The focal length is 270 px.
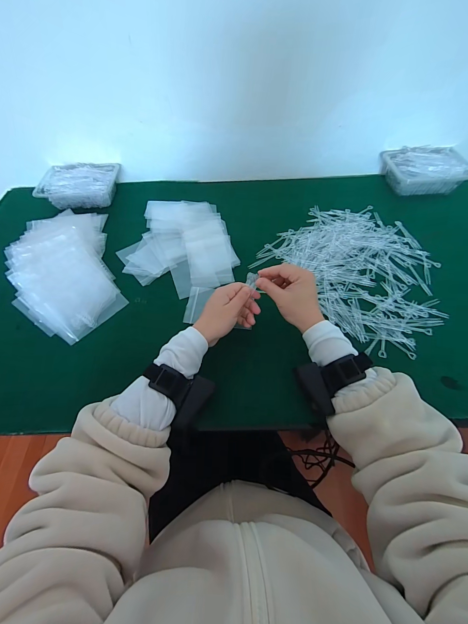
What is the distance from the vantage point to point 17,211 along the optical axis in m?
0.719

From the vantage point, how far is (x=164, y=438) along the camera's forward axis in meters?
0.351

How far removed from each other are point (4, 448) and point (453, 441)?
141.0 cm

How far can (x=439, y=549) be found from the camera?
0.235 m

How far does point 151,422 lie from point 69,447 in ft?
0.297

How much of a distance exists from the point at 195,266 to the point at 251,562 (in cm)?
44.8

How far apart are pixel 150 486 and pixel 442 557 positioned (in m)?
0.291

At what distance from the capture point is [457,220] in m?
0.606

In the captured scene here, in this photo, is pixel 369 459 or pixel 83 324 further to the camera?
pixel 83 324

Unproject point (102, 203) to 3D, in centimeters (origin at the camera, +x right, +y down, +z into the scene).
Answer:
(-31.4, -25.9, 64.8)

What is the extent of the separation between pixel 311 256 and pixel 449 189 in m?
0.389

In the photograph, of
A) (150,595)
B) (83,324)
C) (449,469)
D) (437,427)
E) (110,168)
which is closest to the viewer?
(150,595)

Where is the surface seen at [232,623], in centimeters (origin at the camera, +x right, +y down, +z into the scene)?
(-0.1, 22.5, 19.7)

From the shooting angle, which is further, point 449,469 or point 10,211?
point 10,211

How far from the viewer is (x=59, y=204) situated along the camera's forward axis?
2.108 feet

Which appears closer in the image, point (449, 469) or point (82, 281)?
point (449, 469)

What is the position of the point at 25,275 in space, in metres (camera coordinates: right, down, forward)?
(-0.361, -0.063, 0.469)

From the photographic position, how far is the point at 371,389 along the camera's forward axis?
335 millimetres

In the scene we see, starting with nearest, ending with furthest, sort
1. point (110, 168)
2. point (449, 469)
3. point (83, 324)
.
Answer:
point (449, 469), point (83, 324), point (110, 168)

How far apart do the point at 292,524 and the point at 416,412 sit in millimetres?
192

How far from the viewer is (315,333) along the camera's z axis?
0.387m

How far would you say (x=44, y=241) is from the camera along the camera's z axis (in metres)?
0.513

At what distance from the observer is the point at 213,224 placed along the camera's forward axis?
0.603 metres
